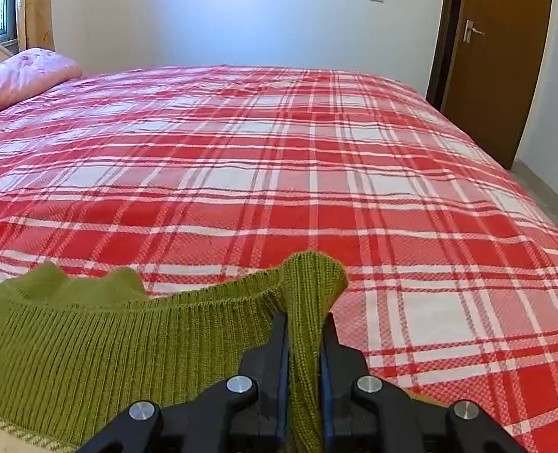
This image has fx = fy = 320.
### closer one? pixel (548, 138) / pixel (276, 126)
That's pixel (276, 126).

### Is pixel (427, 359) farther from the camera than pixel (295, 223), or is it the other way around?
The more distant is pixel (295, 223).

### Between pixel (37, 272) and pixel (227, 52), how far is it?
About 202.3 centimeters.

